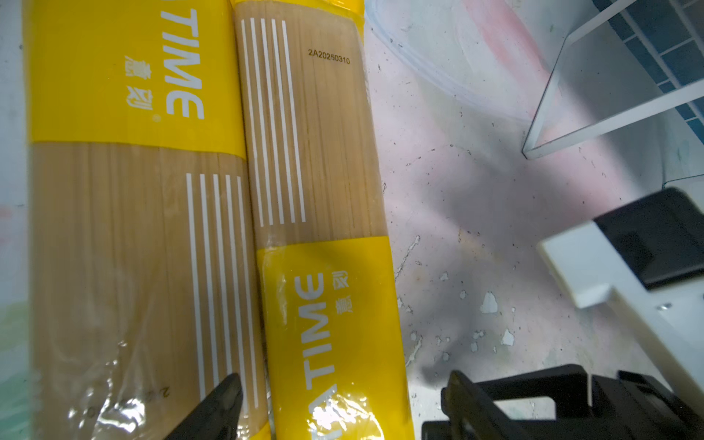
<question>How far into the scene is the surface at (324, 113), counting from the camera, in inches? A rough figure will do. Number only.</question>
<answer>6</answer>
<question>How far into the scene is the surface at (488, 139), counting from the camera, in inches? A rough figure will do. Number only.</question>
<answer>9</answer>
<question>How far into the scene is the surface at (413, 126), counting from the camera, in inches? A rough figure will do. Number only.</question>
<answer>8</answer>
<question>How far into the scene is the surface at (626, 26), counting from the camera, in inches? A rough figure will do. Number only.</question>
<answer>16</answer>
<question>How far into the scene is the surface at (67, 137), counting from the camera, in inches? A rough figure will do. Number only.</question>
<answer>4</answer>
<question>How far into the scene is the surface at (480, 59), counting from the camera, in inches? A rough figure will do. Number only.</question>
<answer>10</answer>
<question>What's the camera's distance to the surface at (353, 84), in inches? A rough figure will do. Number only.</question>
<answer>6</answer>
